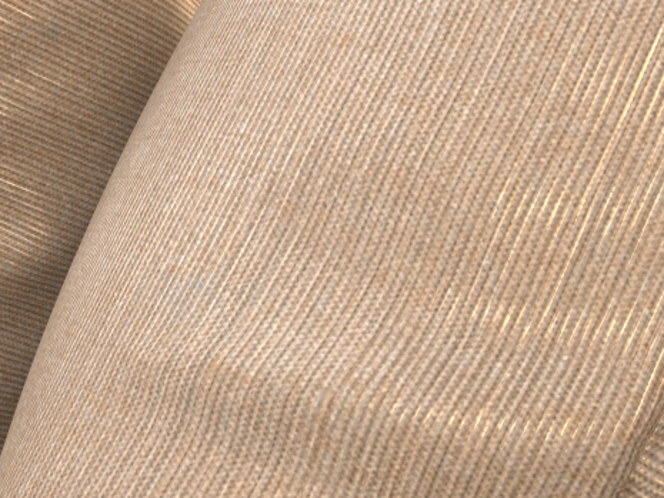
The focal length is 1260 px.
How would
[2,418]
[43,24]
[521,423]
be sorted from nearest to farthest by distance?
[521,423]
[43,24]
[2,418]

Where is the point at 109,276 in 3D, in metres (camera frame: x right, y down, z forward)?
(-0.06, 0.01, 0.37)

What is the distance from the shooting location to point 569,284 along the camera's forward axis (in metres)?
0.29

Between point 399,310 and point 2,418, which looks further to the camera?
point 2,418

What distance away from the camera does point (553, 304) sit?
0.97 feet

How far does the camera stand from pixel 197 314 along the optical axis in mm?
329

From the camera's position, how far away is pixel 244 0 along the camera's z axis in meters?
0.38

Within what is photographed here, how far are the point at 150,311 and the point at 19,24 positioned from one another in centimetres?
18

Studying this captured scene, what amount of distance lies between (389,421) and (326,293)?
0.13ft

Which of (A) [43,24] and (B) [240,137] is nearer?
(B) [240,137]

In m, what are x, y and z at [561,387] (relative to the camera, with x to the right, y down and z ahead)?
(0.05, 0.03, 0.29)

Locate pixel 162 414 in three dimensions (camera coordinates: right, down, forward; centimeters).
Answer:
(-4, 4, 32)

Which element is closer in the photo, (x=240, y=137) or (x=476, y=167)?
(x=476, y=167)

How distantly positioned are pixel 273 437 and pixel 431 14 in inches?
4.4

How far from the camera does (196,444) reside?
0.31m

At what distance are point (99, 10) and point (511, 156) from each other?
0.78 feet

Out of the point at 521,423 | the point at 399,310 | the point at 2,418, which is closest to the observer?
the point at 521,423

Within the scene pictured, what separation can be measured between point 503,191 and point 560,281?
0.08ft

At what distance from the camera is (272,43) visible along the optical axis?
36 centimetres

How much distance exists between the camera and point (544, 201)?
298 millimetres

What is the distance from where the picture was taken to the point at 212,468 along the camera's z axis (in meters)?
0.31

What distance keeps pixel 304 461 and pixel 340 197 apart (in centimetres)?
7

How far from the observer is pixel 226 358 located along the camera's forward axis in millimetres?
315
